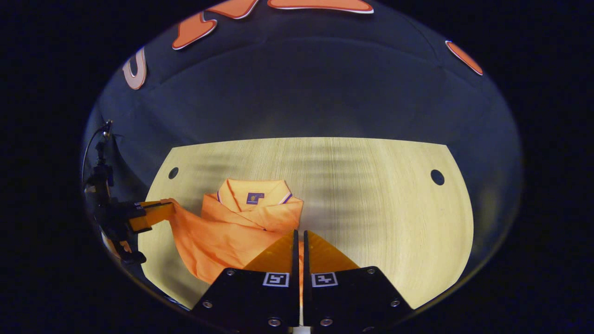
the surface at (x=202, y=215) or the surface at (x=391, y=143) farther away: surface at (x=391, y=143)
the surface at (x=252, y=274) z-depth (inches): 2.5
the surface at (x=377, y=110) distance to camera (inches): 10.4
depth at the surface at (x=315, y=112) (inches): 12.3
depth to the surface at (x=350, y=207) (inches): 11.0
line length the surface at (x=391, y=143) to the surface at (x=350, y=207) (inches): 10.1
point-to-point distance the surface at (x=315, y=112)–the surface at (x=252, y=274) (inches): 13.3
